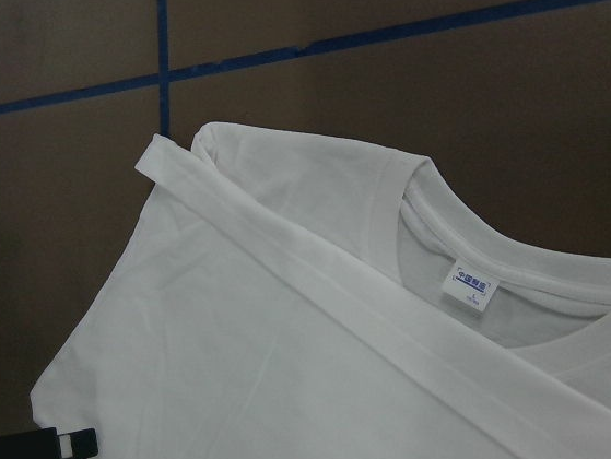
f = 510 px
Query: Tell me how far into the scene point (x=321, y=192) sits, measured from the camera.
[A] 62.9 cm
[B] 13.4 cm
[C] 22.5 cm
[D] 37.6 cm
Result: D
Query: Where along the depth axis is point (x=263, y=4), counting from the camera?
[A] 26.9 cm
[B] 17.9 cm
[C] 60.6 cm
[D] 40.4 cm
Result: D
Query: Distance of point (x=18, y=84) from the lens?
[A] 26.5 cm
[B] 50.5 cm
Result: B
